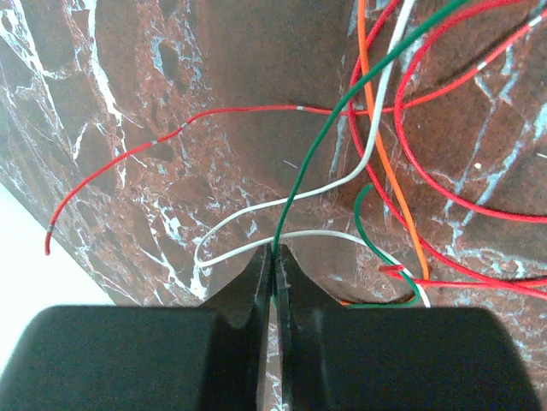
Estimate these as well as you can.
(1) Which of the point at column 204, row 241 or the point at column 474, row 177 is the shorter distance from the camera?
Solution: The point at column 474, row 177
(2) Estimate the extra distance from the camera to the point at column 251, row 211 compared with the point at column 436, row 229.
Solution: Roughly 5.6 cm
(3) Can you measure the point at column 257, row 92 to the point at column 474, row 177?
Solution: Roughly 9.0 cm
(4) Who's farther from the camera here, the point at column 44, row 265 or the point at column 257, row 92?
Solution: The point at column 44, row 265
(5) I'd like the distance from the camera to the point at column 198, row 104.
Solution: Roughly 16.6 cm
